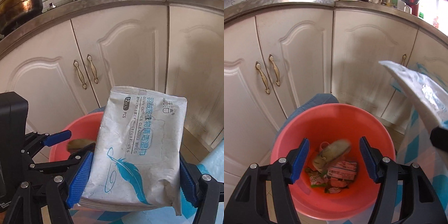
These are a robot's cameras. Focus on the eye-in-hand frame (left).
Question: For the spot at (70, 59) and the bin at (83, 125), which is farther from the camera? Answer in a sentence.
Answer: In this photo, of the spot at (70, 59) and the bin at (83, 125), the more distant one is the spot at (70, 59).

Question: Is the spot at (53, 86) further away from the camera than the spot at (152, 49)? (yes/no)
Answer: No.

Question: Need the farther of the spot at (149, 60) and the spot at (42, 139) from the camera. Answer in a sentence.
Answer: When the spot at (149, 60) and the spot at (42, 139) are compared by camera distance, the farther is the spot at (149, 60).

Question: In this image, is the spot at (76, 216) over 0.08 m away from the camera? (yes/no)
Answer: Yes.

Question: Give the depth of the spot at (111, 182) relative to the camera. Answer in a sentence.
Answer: The estimated depth of the spot at (111, 182) from the camera is 0.092 m.

